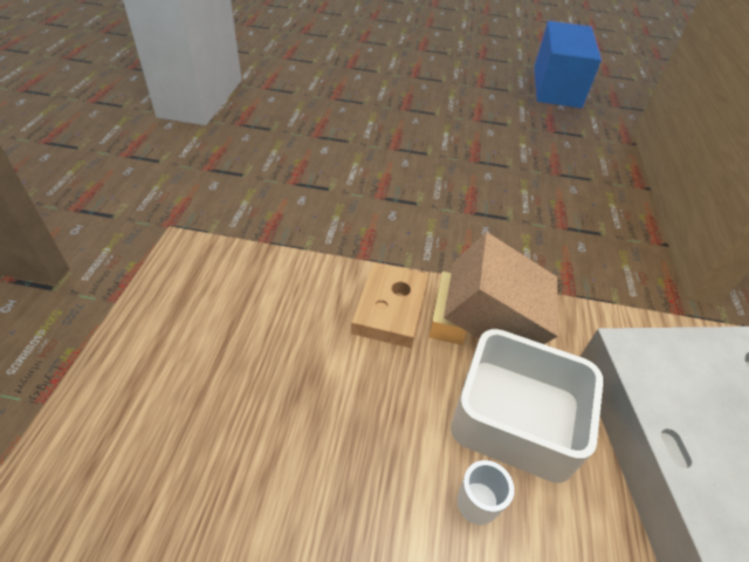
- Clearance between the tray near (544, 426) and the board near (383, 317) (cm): 5.2 centimeters
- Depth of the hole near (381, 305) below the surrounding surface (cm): 0.4 centimeters
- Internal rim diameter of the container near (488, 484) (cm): 2.7 centimeters
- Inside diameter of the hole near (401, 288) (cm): 1.8 centimeters
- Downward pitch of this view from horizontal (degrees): 47°
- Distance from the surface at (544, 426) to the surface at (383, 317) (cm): 15.6 centimeters
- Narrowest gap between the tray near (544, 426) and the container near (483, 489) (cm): 2.0 centimeters
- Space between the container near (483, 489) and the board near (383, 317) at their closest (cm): 11.9 centimeters
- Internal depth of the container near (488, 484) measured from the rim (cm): 2.9 centimeters
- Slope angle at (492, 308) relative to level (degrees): 90°
